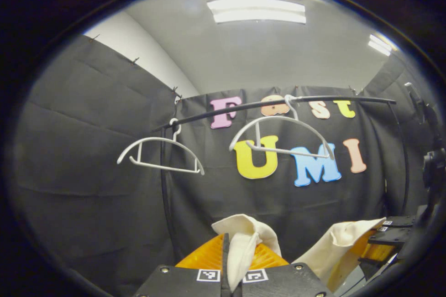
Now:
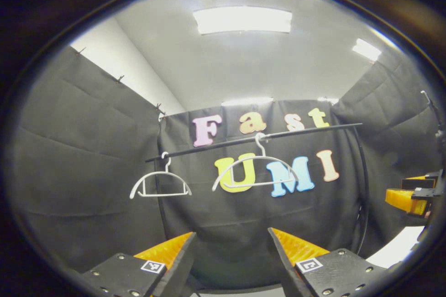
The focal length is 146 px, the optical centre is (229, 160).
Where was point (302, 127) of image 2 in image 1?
[327, 113]
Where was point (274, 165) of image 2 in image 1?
[299, 151]
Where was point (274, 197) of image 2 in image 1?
[297, 187]
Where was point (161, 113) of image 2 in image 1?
[178, 96]
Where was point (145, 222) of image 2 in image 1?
[149, 208]
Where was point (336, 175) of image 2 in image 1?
[363, 167]
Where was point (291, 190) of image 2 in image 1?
[316, 179]
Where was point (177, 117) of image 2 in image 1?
[194, 99]
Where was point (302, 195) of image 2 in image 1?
[328, 186]
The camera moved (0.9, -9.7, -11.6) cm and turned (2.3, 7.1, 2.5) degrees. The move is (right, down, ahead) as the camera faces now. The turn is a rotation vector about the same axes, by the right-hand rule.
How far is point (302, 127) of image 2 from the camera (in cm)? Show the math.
In image 1: (327, 113)
Lens distortion: too large to triangulate
Depth by eye ~ 114.5 cm
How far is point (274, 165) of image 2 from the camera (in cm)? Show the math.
In image 1: (299, 151)
Lens distortion: too large to triangulate
Depth by eye ~ 110.3 cm
